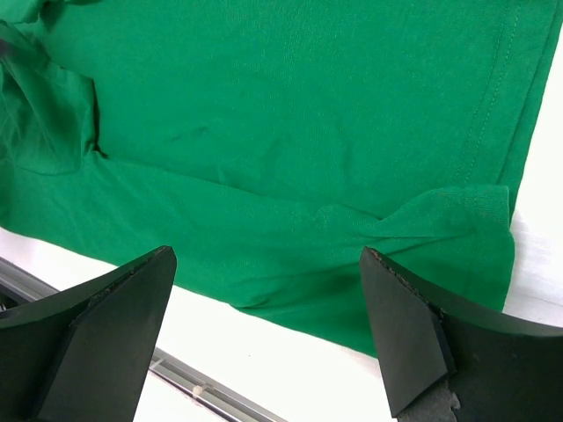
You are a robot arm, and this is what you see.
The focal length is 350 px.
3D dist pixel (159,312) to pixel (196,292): 170 mm
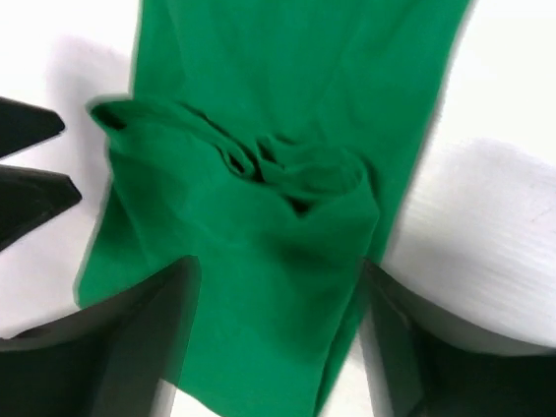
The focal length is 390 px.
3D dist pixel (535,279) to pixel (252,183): 152 mm
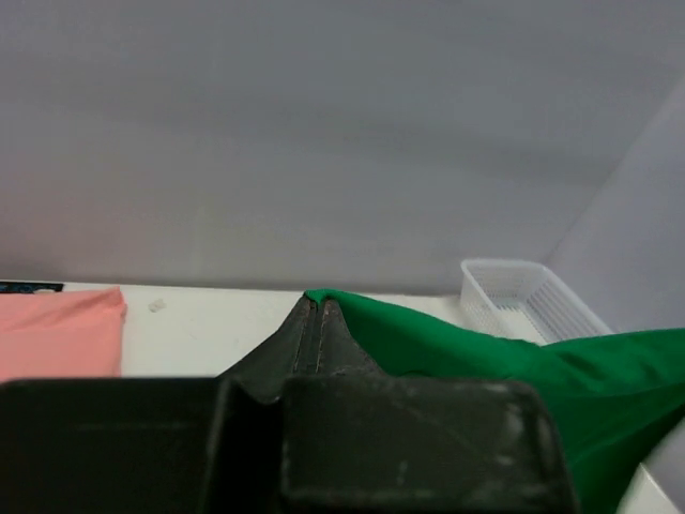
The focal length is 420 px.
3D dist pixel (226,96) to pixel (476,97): 407 mm
